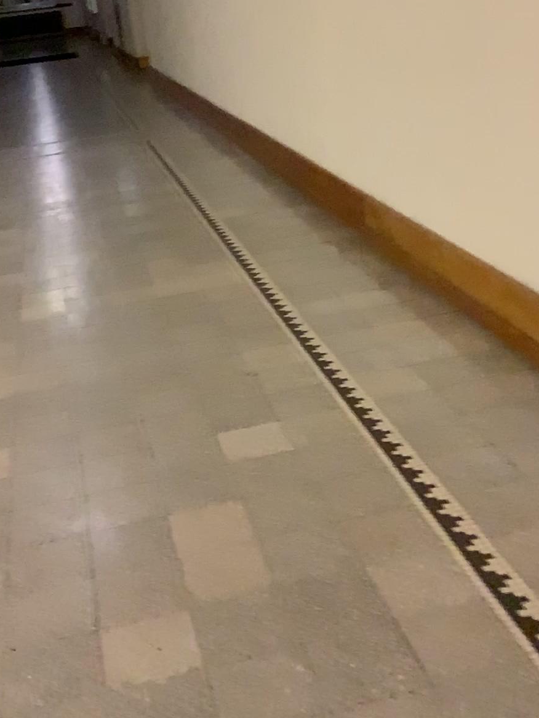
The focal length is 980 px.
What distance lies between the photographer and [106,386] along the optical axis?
3.37m

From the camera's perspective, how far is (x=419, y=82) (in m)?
3.71

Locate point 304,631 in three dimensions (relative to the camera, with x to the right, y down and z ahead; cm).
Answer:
(7, 56, 209)

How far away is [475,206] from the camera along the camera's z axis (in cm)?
347

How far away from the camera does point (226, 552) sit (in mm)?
2375

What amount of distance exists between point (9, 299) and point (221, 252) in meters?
1.02

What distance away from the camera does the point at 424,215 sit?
3.98 m

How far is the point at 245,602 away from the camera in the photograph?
7.19ft

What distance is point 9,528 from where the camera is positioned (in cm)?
257

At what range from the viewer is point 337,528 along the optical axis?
2.42 metres

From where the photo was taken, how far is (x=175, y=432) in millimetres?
2990

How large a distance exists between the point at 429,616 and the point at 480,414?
0.94 m

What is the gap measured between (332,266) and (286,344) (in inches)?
36.9

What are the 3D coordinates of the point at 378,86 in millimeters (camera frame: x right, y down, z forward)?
(473, -1177, 4153)

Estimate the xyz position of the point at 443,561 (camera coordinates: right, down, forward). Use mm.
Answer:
(388, 449, 2248)
